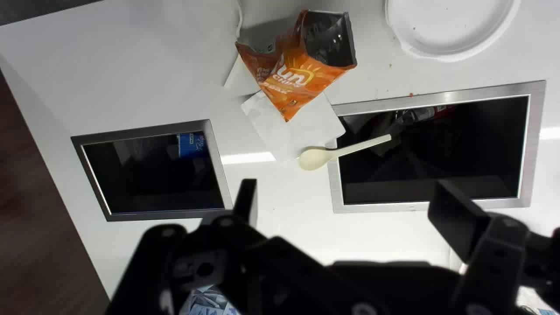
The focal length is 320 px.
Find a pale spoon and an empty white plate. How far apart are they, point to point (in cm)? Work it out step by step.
Pale spoon: pixel (313, 160), depth ≈ 51.0 cm
Empty white plate: pixel (450, 26), depth ≈ 40.1 cm
Offset across the image ≈ 23.2 cm
Depth offset = 51.0 − 40.1 = 10.9 cm
Straight-line distance = √(offset across the image² + depth offset²) = √(23.2² + 10.9²) = 25.6 cm
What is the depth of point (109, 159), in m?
0.625
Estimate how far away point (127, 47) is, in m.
0.512
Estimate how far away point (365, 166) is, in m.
0.508
